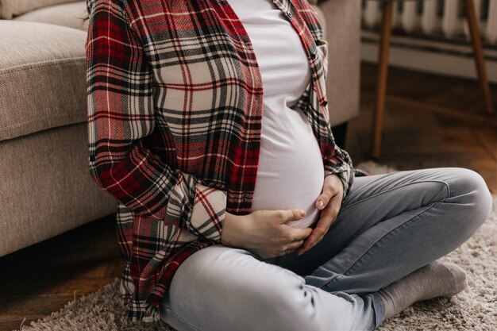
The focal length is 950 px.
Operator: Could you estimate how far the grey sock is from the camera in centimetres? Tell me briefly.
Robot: Looks like 175 centimeters.
